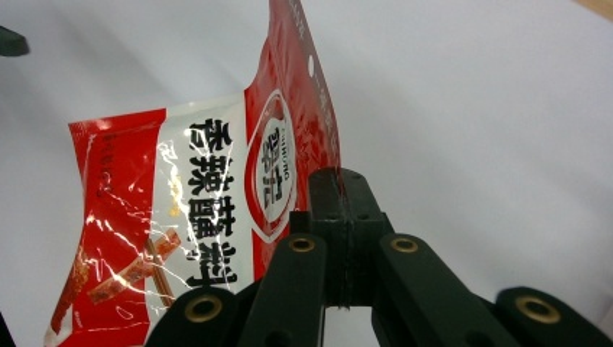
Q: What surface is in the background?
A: A plain white surface
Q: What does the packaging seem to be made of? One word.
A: Plastic
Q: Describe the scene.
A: A black gripper is holding a shiny red and white packet by its edge against a plain white background. The packet has large black Chinese characters on it and a picture of food with chopsticks. A small dark object pokes in at the left edge of the view.
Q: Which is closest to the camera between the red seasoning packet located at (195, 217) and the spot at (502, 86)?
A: The red seasoning packet located at (195, 217).
